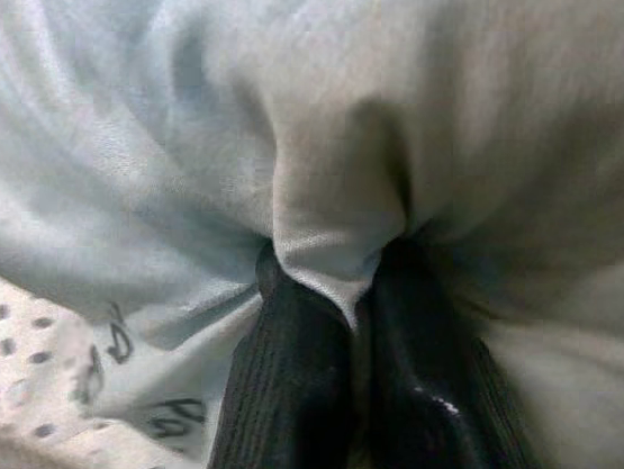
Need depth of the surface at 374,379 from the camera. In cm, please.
6.5 cm

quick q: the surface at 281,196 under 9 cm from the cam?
yes

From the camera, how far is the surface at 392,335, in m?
0.063 m

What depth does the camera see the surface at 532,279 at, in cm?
7.8 cm

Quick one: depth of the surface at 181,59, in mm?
61 mm

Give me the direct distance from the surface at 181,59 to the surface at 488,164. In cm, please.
4.3 cm

